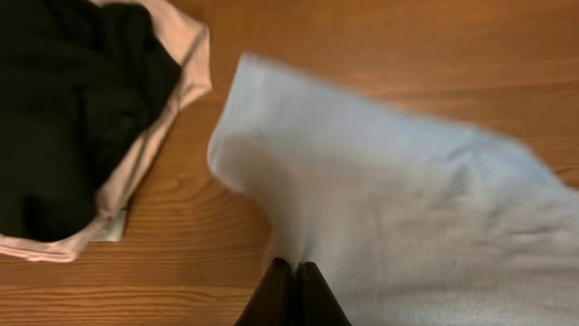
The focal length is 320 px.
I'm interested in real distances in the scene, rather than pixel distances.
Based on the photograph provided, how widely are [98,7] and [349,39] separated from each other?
9.94 inches

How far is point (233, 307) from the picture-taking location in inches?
14.18

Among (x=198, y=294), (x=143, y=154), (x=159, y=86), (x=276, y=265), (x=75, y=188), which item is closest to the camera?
(x=276, y=265)

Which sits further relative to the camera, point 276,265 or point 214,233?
point 214,233

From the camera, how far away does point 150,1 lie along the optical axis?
12.79 inches

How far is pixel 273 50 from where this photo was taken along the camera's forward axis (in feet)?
1.21

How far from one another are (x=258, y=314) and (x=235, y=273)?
0.32 meters

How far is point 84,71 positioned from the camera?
24.9 cm

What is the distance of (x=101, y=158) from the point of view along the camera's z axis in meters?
0.27

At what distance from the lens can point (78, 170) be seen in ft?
0.80

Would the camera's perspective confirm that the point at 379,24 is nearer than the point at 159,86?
No

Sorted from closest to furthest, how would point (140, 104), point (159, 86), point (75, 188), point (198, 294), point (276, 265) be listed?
point (276, 265) < point (75, 188) < point (140, 104) < point (159, 86) < point (198, 294)

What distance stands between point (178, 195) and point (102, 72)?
16.0 cm

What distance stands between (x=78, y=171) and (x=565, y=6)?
0.52 meters

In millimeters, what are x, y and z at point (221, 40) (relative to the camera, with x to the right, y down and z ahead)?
(-79, -143, 373)

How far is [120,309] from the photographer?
367 mm

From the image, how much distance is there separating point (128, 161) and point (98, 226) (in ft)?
0.21

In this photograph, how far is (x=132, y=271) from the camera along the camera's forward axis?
0.37m

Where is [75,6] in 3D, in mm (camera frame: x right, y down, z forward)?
(-175, -128, 262)

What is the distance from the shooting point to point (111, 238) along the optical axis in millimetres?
347

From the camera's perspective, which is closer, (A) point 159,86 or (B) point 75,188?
(B) point 75,188

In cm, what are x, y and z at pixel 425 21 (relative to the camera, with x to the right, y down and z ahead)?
(15.7, -16.3, 36.0)

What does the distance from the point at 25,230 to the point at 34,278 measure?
19.1 centimetres
